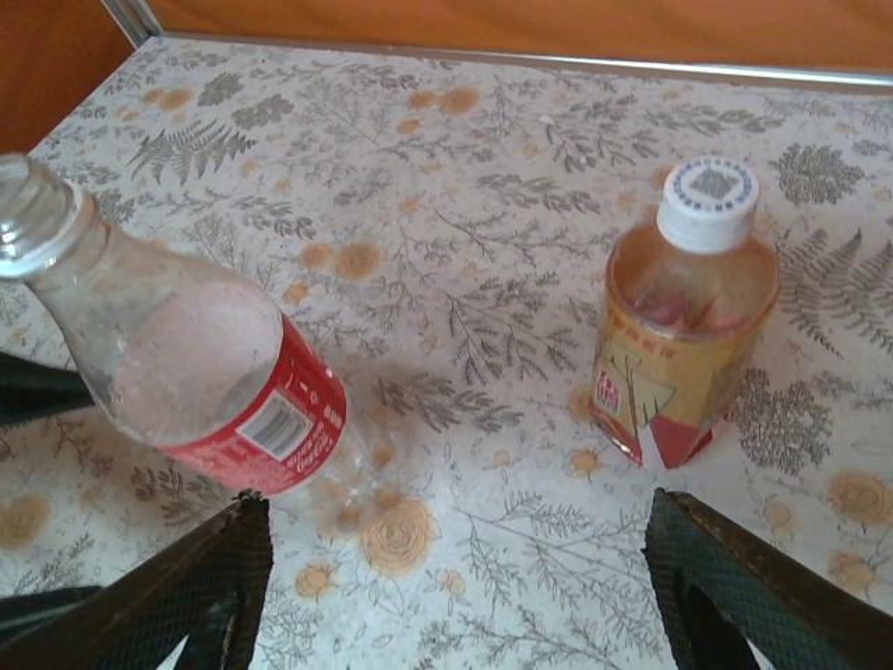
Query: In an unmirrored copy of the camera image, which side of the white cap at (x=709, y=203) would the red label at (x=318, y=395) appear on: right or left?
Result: left
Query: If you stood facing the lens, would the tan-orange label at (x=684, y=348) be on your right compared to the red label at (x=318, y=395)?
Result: no
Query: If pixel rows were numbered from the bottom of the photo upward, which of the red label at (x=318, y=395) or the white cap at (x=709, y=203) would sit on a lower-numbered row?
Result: the red label
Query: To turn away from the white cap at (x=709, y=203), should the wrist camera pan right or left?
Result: left
